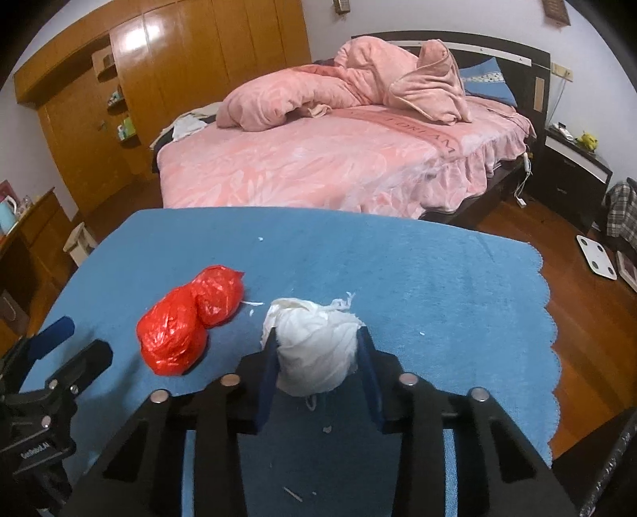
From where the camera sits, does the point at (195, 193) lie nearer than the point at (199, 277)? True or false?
false

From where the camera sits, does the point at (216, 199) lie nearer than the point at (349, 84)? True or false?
true

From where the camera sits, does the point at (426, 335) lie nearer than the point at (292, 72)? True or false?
true

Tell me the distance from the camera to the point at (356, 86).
around 0.764 m

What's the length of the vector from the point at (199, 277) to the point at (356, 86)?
around 0.995 m

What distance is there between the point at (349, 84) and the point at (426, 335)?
around 1.014 m

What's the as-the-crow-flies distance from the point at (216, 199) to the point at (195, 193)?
around 0.075 m

